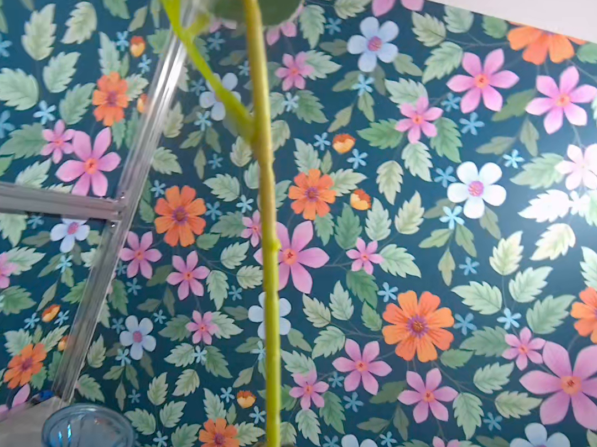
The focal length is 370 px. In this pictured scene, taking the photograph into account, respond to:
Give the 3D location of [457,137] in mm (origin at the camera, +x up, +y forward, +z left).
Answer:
(135, 665, -270)

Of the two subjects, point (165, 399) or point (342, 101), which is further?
point (165, 399)

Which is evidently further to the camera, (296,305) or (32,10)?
(296,305)

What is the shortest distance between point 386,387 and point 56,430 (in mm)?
529

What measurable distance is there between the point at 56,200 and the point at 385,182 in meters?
0.562

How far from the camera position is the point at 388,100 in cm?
69.0

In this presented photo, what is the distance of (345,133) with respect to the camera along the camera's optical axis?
703 mm

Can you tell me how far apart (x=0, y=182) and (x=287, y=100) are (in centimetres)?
48.3

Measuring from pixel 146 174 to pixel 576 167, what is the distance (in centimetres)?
78.1

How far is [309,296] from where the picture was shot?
711mm

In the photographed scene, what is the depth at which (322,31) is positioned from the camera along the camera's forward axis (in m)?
0.716

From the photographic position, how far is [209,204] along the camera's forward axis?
75.3 centimetres

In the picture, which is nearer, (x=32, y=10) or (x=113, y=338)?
(x=32, y=10)

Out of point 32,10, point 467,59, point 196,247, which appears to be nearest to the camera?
point 32,10

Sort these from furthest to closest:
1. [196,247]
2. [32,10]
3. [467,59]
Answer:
[196,247]
[467,59]
[32,10]

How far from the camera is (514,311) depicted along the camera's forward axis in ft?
2.100

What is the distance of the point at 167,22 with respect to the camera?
713 mm

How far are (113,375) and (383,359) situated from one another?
59.0 centimetres

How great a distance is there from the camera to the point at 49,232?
0.631m

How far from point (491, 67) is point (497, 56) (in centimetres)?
1.9

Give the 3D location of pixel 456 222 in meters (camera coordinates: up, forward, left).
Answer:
(-0.001, 0.662, -0.272)

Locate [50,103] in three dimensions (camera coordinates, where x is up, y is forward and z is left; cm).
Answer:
(16.6, 54.8, 37.1)

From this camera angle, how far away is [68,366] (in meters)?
0.773
